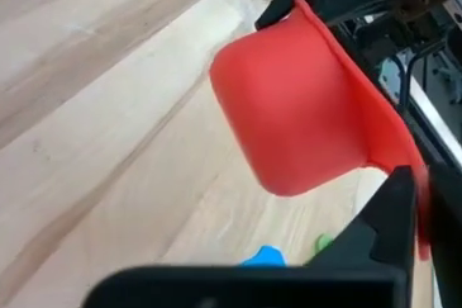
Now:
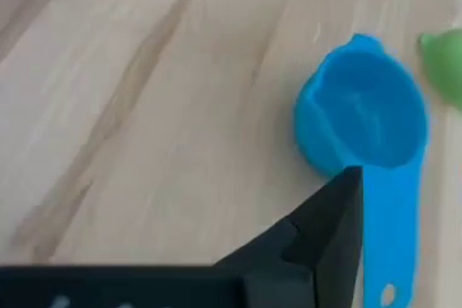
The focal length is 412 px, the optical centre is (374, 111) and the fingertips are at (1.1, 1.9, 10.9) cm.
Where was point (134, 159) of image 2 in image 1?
out of view
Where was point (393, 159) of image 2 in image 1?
out of view
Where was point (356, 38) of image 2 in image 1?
[263, 250]
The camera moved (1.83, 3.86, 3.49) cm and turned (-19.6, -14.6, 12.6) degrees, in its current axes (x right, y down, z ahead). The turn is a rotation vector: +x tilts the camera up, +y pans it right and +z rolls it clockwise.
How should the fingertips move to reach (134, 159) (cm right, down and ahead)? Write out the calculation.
Match in image 1: out of view, so can't triangulate
Depth ~ 16.9 cm
Right of the camera = (x - centre x) * depth / focal length = (134 - 374) * 16.9 / 412 = -9.8 cm
Down from the camera = (y - centre y) * depth / focal length = (159 - 111) * 16.9 / 412 = 2.0 cm
From the fingertips = (right, down, depth) - fingertips = (-9.8, 2.0, 16.9) - (1.1, 1.9, 10.9) = (-10.9, 0.1, 6.0) cm
Would the fingertips close on that exact spot? no
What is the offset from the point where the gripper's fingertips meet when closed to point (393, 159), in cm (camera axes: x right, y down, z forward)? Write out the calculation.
Match in image 1: out of view, so can't triangulate
Depth ~ 21.7 cm
Right of the camera = (x - centre x) * depth / focal length = (393 - 374) * 21.7 / 412 = 1.0 cm
Down from the camera = (y - centre y) * depth / focal length = (159 - 111) * 21.7 / 412 = 2.5 cm
From the fingertips = (right, down, depth) - fingertips = (1.0, 2.5, 21.7) - (1.1, 1.9, 10.9) = (-0.1, 0.6, 10.8) cm
Would the fingertips close on that exact spot? no
